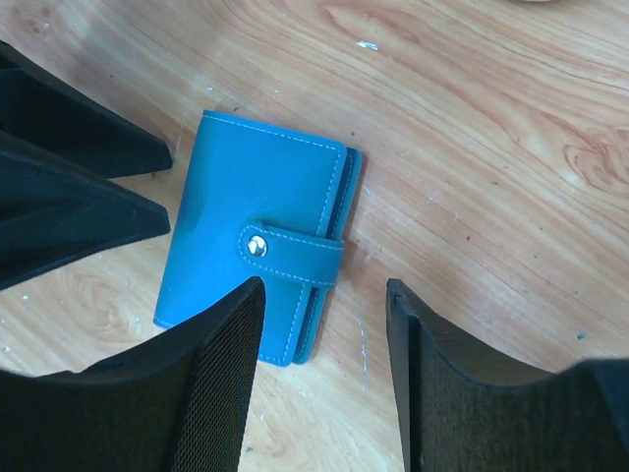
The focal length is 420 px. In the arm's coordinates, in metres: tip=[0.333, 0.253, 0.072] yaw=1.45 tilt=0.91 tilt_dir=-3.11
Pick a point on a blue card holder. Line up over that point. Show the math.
Blue card holder: pixel (271, 176)
Spot straight below the gripper: (350, 277)
Gap right in the picture ≈ -0.032 m
Gap up in the picture ≈ 0.046 m
Picture right, in the arm's axes = (cos(yaw), sin(yaw)) = (cos(1.45), sin(1.45)) = (0.121, 0.993)
Picture up, in the arm's axes = (-sin(yaw), cos(yaw)) = (-0.993, 0.121)
Move = gap right * picture right + gap up * picture up = -0.032 * (0.121, 0.993) + 0.046 * (-0.993, 0.121) = (-0.050, -0.026) m
Target = tip + move = (0.333, 0.253) + (-0.050, -0.026) = (0.283, 0.227) m
Length of the move = sqrt((-0.050)^2 + (-0.026)^2) = 0.056 m
Lined up before the move (within 0.02 m)? 0.056 >= 0.02, so no
